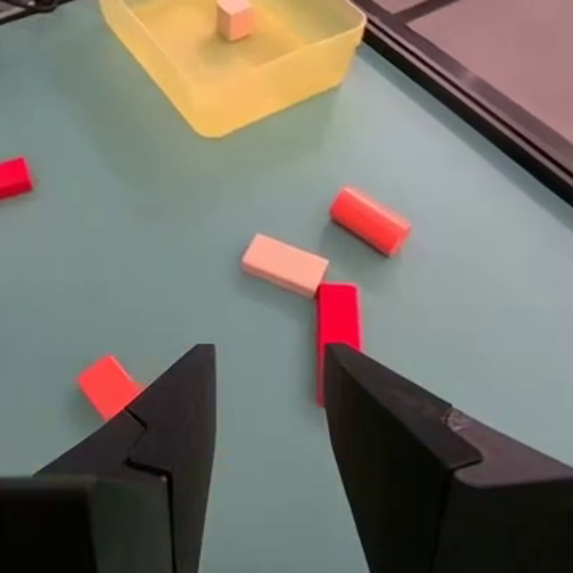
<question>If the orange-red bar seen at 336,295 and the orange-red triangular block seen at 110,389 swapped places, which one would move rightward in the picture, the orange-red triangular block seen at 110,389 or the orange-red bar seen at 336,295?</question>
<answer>the orange-red triangular block</answer>
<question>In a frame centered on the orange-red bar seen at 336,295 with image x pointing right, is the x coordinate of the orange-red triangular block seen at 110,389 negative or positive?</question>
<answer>negative</answer>
